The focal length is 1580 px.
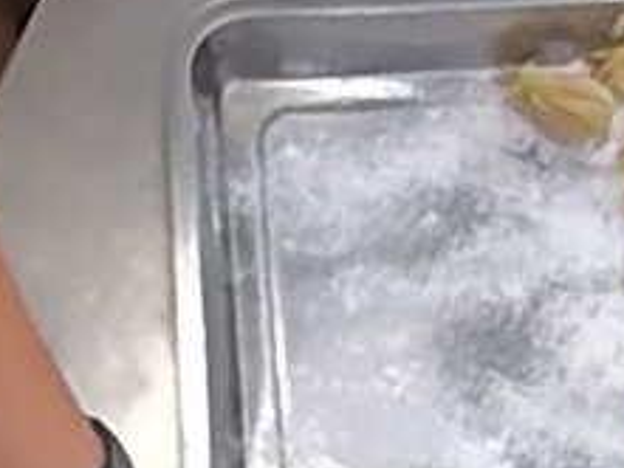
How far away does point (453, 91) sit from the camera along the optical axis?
722 mm

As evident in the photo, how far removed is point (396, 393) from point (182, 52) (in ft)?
0.566

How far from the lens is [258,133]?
2.315 ft

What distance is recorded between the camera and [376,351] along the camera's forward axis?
0.688m

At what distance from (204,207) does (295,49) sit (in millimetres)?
85

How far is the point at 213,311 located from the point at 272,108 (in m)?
0.099

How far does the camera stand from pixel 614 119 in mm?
719

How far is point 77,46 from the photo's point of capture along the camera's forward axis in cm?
72.6

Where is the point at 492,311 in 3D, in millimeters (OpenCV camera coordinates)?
(79, 34, 694)

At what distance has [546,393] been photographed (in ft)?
2.243

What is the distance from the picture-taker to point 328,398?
0.680 m

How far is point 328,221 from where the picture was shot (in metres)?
0.701

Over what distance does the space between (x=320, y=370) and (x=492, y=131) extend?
0.135 metres

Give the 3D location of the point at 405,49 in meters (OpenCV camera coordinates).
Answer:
(0.043, -0.085, 0.720)

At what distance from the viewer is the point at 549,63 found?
28.70 inches

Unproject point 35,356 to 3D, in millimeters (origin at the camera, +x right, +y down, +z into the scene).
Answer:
(-85, 38, 491)
